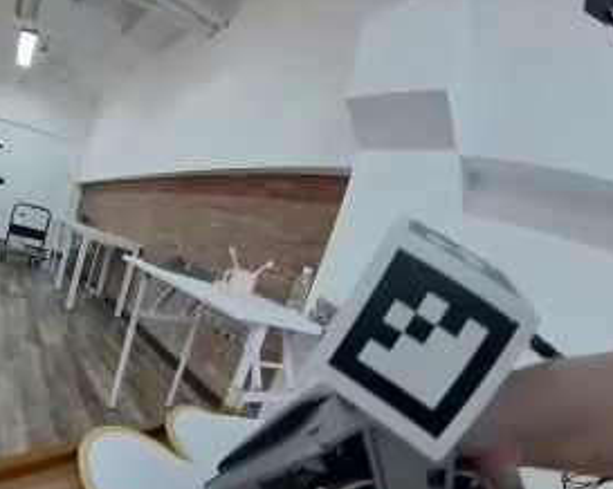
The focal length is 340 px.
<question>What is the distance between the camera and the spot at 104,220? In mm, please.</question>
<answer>3919 mm</answer>
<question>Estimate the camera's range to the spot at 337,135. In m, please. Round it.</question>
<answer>1.69 m</answer>
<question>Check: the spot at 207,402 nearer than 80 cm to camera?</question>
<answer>no</answer>
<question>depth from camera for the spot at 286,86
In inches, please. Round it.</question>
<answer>80 in</answer>
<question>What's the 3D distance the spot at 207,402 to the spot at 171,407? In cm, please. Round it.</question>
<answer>29 cm</answer>
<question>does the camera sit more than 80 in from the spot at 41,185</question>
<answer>yes</answer>
